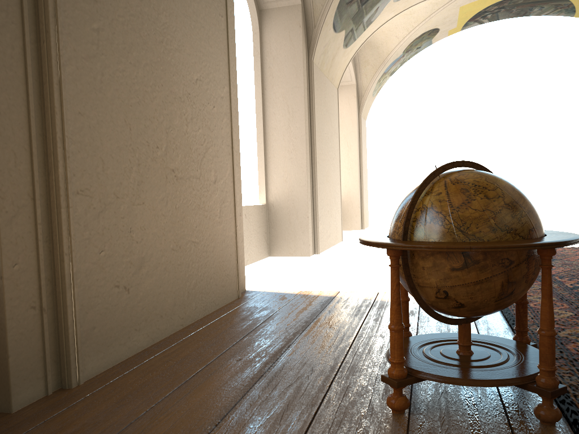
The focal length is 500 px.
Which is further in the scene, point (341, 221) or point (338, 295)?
point (341, 221)

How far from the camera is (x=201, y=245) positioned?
5418mm

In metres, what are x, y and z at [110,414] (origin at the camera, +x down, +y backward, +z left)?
(1.12, -2.99, 1.07)

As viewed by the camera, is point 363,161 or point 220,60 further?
point 363,161

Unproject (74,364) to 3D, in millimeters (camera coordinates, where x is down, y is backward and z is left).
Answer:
(948, -3464, 1487)

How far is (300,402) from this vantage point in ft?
10.1

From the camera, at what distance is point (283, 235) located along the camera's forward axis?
10748 mm

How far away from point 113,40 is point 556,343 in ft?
13.9

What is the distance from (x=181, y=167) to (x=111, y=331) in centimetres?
184

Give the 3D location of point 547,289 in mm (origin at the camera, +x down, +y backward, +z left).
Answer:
(327, -2618, -1348)

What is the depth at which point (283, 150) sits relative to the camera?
34.9 feet

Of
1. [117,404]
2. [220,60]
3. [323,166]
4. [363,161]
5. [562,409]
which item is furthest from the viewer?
[363,161]

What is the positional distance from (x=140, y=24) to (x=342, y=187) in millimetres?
14277

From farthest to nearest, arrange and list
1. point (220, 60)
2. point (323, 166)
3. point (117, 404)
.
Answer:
1. point (323, 166)
2. point (220, 60)
3. point (117, 404)

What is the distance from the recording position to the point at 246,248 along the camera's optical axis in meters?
9.53

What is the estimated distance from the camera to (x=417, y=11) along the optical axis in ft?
51.3

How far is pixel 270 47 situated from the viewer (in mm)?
10557

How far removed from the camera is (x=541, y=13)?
17696mm

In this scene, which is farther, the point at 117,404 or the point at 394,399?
the point at 117,404

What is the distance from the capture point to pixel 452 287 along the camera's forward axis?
2769 millimetres

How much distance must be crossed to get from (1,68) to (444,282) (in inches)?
114

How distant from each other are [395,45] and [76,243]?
15638mm

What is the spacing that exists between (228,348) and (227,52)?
3.76 m
